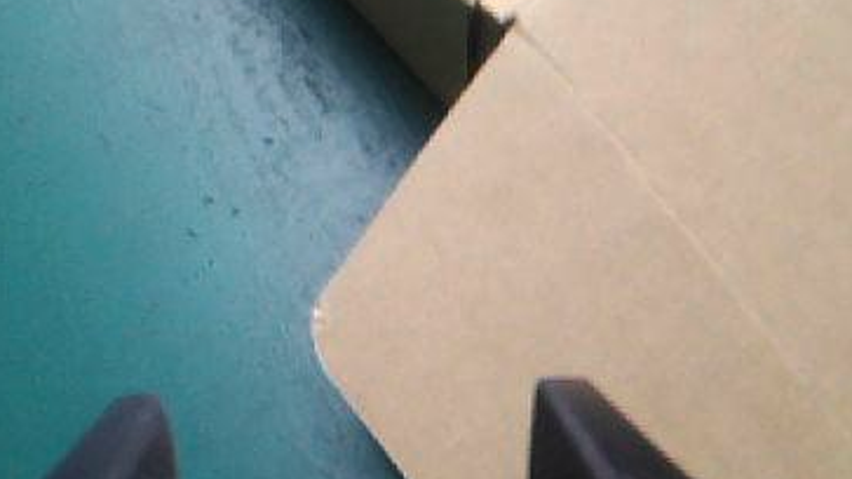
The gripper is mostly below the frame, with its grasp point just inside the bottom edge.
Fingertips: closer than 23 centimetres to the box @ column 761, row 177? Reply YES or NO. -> YES
